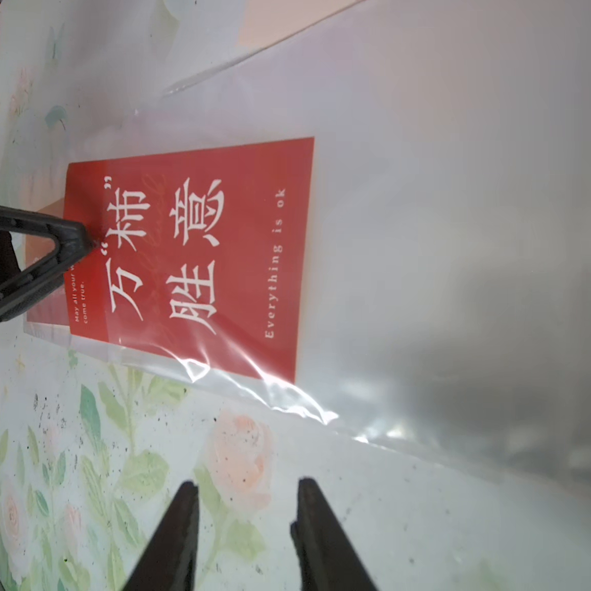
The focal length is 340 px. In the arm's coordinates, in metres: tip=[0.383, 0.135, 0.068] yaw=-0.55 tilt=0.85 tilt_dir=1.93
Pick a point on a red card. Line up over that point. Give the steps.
Red card: at (189, 260)
Where the gripper would land: (343, 435)
Offset right in the picture ≈ -0.076 m
Offset up in the picture ≈ 0.070 m
Picture right, in the arm's axes = (cos(yaw), sin(yaw)) = (cos(-0.55), sin(-0.55)) = (0.853, -0.523)
Picture up, in the arm's axes = (-sin(yaw), cos(yaw)) = (0.523, 0.853)
Move = offset right × picture right + offset up × picture up = -0.076 × (0.853, -0.523) + 0.070 × (0.523, 0.853) = (-0.028, 0.099) m
Goal = tip + move = (0.383, 0.135) + (-0.028, 0.099) = (0.355, 0.234) m
Length of the move = √((-0.028)² + 0.099²) = 0.103 m
Lined up already (within 0.02 m)? 0.103 ≥ 0.02, so no
